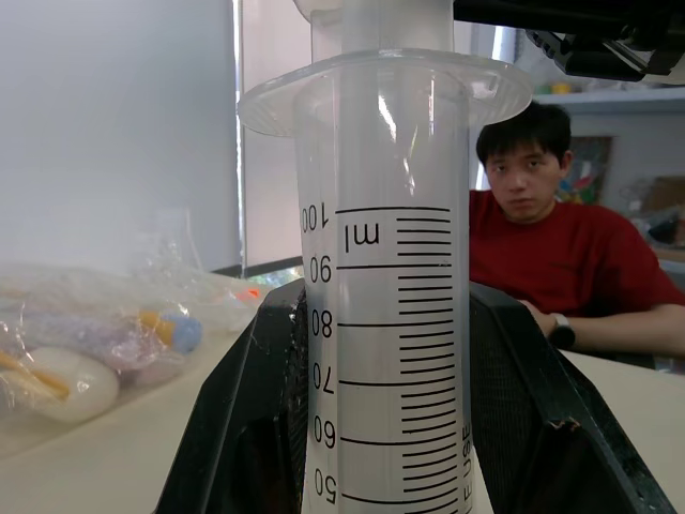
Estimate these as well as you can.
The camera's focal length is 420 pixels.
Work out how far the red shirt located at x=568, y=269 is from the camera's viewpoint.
93.3 centimetres
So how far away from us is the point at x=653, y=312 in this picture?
81.7 centimetres
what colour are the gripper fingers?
The gripper fingers are black.
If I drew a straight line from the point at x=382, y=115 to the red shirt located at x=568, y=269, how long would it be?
99.1 centimetres
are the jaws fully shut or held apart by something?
held apart, around a syringe
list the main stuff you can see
A clear plastic syringe with ml markings, black gripper fingers, a seated person wearing a watch, a clear plastic bag of items, a light table and shelves behind.
